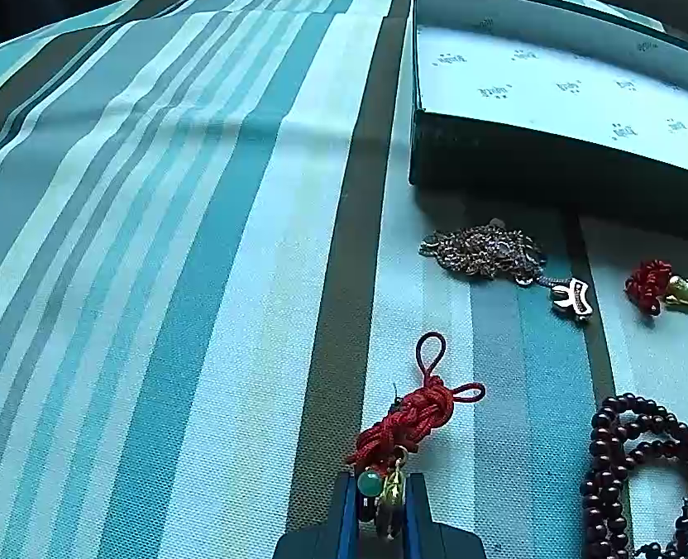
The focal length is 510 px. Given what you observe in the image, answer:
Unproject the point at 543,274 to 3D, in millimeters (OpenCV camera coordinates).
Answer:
(74, -4, 179)

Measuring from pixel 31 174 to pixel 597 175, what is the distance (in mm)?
254

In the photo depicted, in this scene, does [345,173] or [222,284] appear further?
[345,173]

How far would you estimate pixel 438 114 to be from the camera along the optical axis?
0.17 metres

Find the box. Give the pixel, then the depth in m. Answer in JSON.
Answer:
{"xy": [588, 96], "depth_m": 0.275}

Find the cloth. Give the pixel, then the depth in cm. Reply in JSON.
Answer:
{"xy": [92, 327], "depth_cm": 16.0}

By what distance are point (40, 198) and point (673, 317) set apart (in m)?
0.28

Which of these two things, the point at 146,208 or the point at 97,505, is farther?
the point at 146,208

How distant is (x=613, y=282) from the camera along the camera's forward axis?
7.03 inches

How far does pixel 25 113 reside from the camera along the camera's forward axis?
0.847 ft

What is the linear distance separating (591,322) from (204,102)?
21.1 centimetres

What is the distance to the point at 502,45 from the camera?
313 mm

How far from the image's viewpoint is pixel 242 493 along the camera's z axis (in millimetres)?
126

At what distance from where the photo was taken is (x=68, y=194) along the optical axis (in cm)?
20.5

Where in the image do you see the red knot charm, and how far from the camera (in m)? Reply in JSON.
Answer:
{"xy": [410, 422], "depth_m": 0.119}

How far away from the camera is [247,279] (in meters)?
0.17

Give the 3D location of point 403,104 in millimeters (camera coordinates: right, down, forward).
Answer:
(29, -91, 250)

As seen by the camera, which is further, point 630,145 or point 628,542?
point 630,145

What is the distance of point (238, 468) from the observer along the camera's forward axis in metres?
0.13

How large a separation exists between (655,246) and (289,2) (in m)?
0.36
